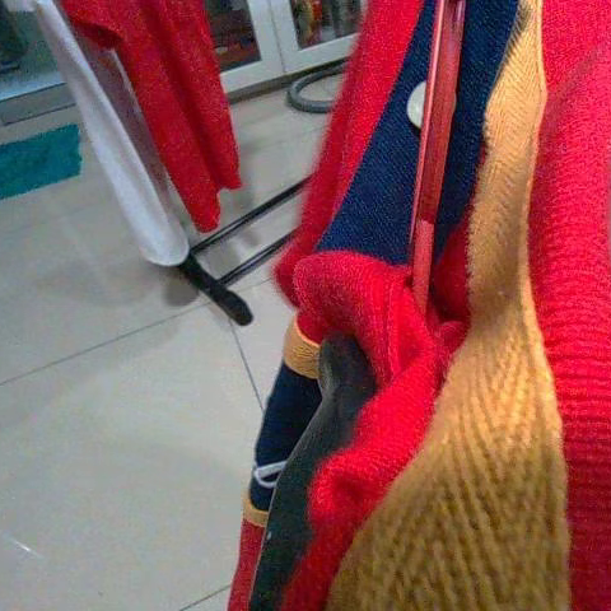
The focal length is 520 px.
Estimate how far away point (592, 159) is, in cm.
6.1
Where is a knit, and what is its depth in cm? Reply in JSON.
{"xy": [485, 544], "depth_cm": 4.8}
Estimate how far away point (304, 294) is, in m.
0.094
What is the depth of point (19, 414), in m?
0.926
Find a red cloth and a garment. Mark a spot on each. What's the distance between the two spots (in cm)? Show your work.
Red cloth: at (161, 41), depth ≈ 75.3 cm
Garment: at (117, 136), depth ≈ 74.4 cm
Gap across the image ≈ 15.6 cm
Depth gap = 75.3 - 74.4 = 0.9 cm
Distance = √(gap across the image² + depth gap²) = √(15.6² + 0.9²) = 15.6 cm
